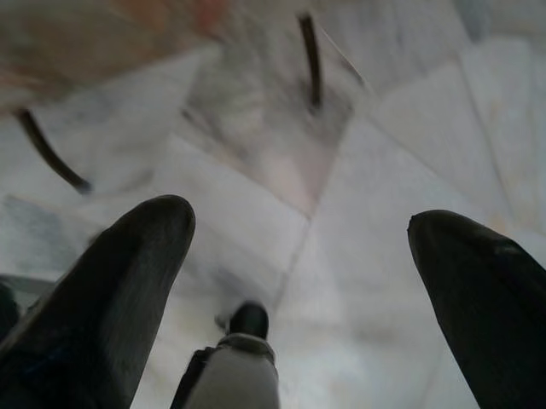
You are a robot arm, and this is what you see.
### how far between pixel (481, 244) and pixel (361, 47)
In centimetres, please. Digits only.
69.8

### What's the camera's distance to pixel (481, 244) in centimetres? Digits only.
7.5

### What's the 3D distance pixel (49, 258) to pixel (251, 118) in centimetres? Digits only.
45.7

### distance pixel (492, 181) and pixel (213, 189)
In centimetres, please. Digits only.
54.1

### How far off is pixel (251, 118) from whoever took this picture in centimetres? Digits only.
66.4

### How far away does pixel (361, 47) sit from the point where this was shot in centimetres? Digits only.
68.2

